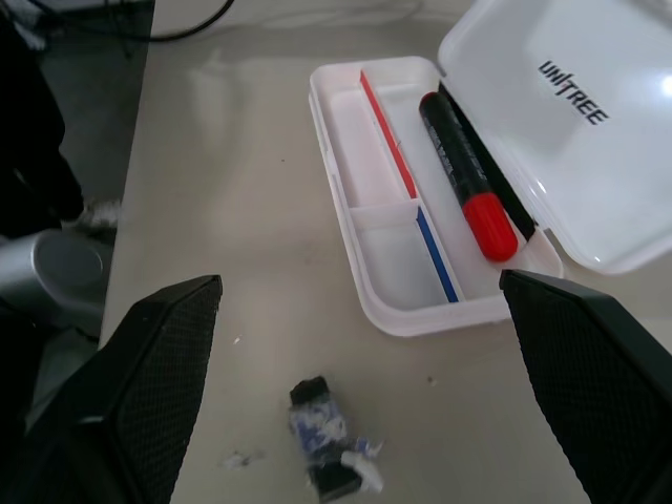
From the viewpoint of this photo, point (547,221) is twenty centimetres away.
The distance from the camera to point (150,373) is six centimetres.
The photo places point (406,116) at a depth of twenty-eight centimetres.
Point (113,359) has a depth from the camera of six centimetres.
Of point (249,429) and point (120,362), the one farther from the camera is point (249,429).
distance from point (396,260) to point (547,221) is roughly eight centimetres
